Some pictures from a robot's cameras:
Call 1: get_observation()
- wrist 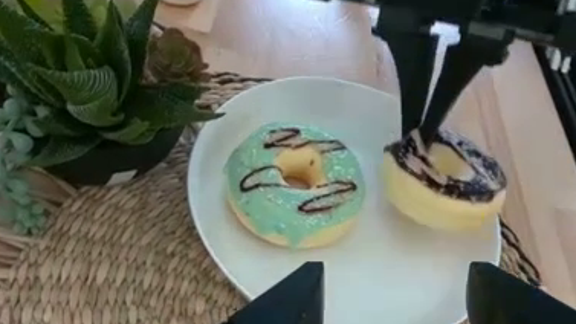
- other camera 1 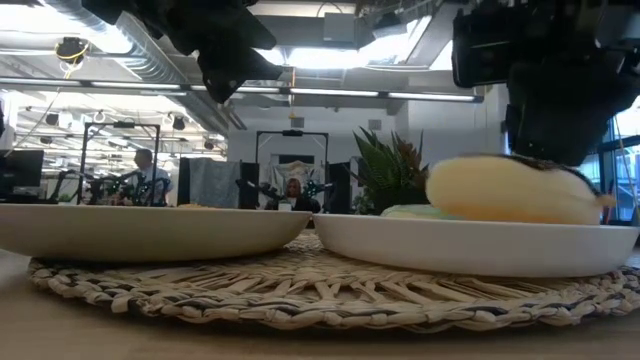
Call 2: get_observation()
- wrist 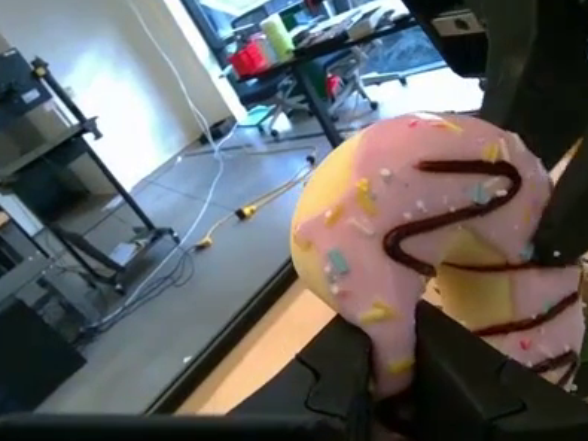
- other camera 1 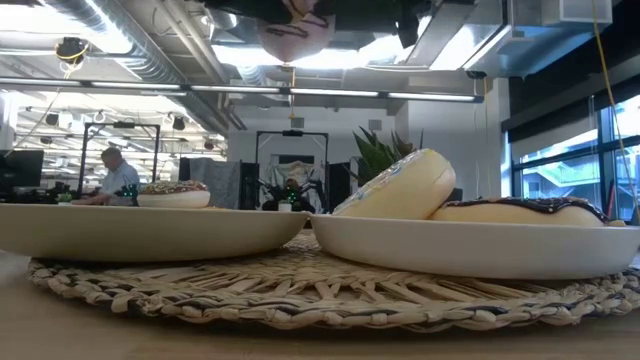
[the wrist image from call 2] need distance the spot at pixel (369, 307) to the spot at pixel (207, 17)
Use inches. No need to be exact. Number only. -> 215
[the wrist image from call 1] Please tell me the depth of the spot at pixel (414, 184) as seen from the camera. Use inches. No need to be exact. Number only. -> 11
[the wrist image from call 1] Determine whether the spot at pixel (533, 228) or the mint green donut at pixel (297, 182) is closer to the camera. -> mint green donut at pixel (297, 182)
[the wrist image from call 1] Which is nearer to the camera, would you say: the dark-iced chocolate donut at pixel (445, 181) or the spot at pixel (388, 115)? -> dark-iced chocolate donut at pixel (445, 181)
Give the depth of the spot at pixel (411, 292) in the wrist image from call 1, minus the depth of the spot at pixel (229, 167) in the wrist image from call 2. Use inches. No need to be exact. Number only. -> -174
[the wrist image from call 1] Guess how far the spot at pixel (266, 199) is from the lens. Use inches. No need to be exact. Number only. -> 11
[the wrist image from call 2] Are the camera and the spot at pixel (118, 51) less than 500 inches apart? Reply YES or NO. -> YES
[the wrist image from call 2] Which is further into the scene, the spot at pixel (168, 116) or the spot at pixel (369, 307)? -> spot at pixel (168, 116)
